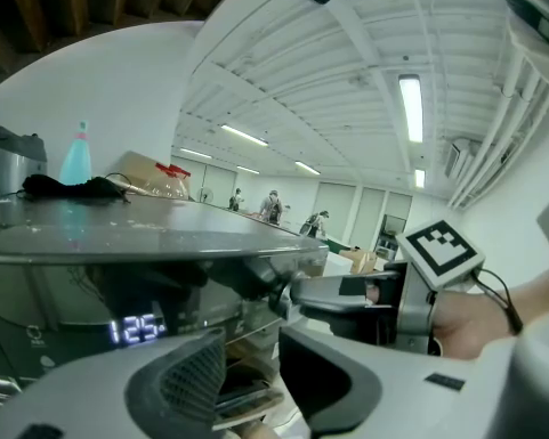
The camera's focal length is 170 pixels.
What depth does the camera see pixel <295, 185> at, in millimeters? 5549
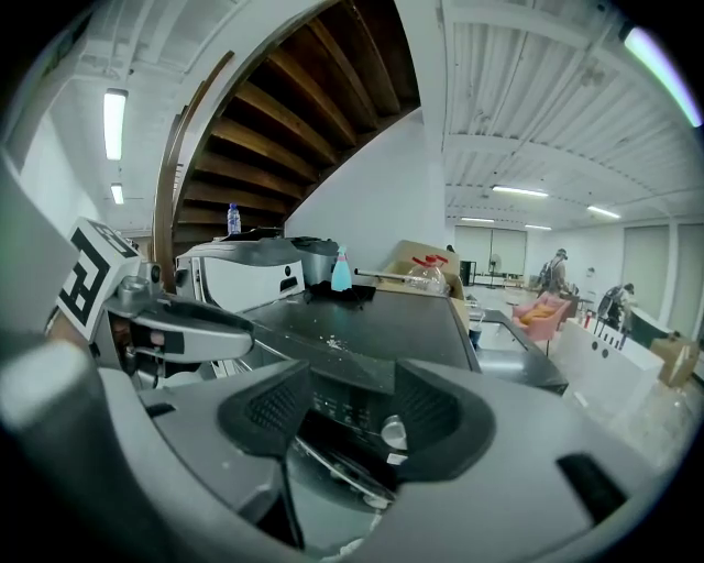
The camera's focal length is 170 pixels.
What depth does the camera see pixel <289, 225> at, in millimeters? 1934
